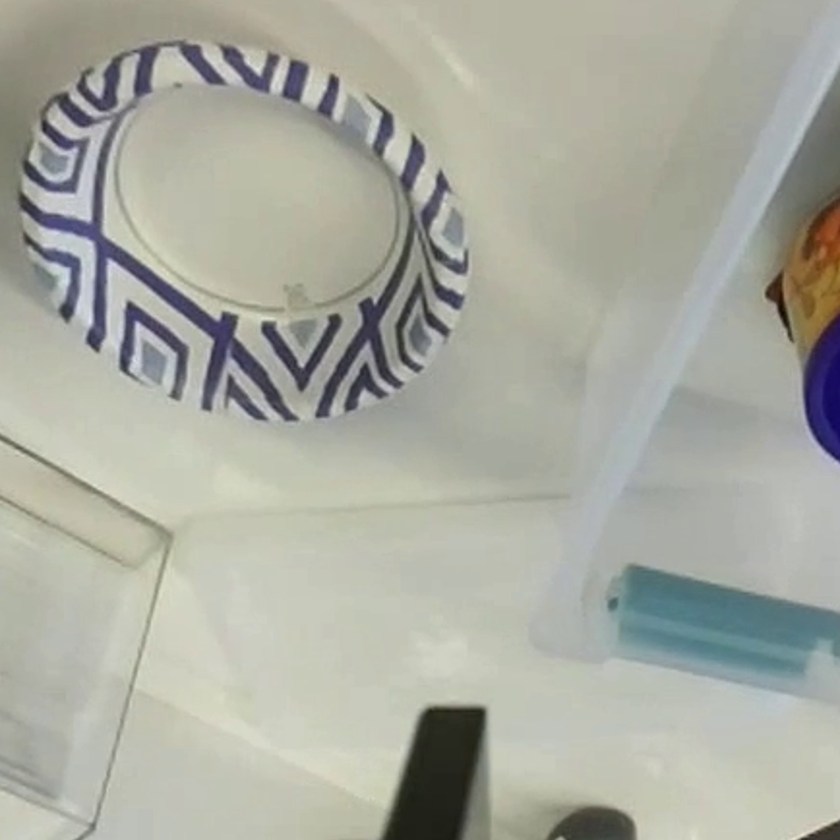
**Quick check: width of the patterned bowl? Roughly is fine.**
Maybe 148 mm.

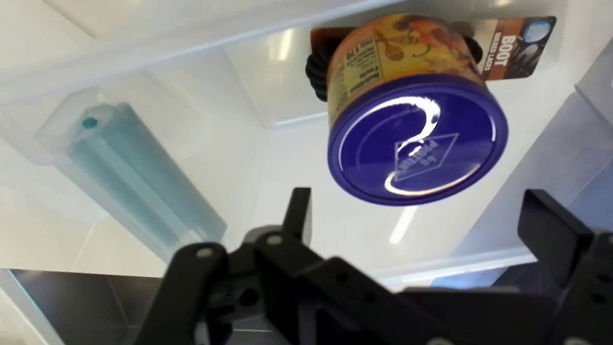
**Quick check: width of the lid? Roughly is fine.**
Maybe 81 mm.

